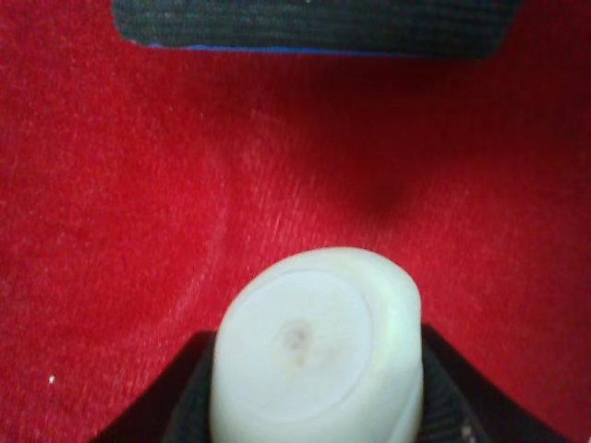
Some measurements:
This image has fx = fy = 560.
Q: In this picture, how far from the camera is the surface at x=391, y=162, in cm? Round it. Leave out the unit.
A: 20
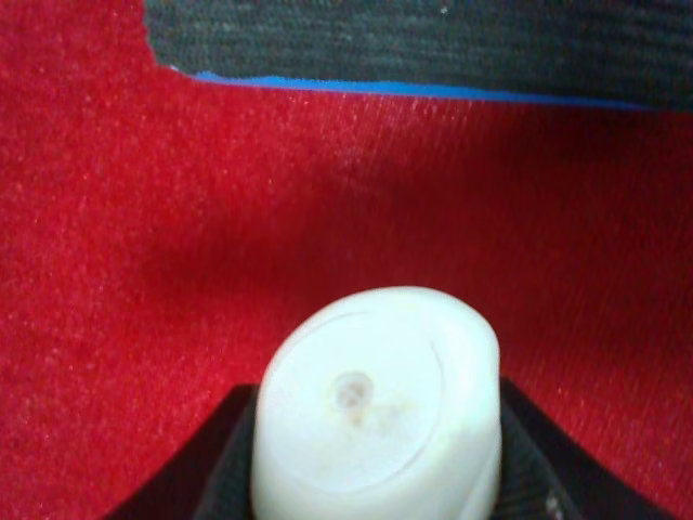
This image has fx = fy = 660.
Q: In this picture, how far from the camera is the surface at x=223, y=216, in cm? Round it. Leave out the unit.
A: 15
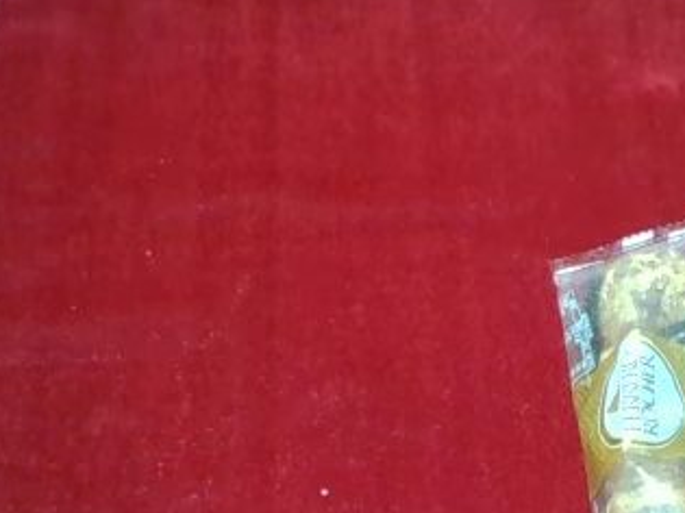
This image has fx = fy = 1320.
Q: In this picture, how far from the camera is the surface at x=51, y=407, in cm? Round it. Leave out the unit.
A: 44
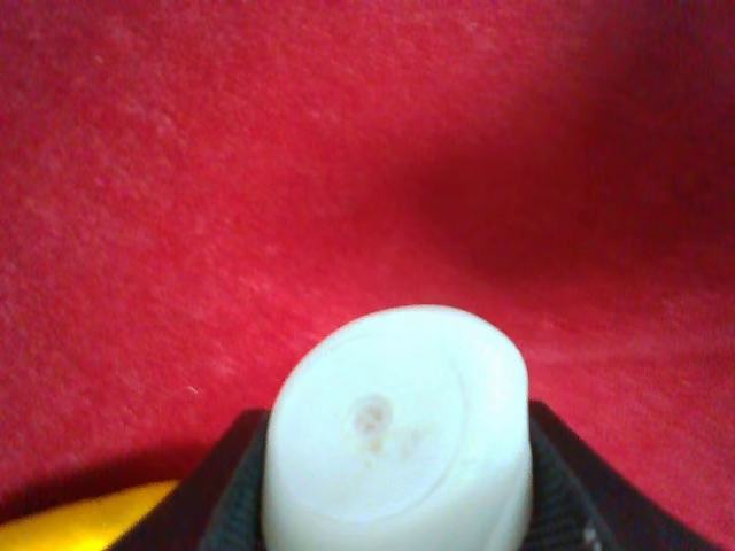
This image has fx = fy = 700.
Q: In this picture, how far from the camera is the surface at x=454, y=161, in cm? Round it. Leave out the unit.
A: 22
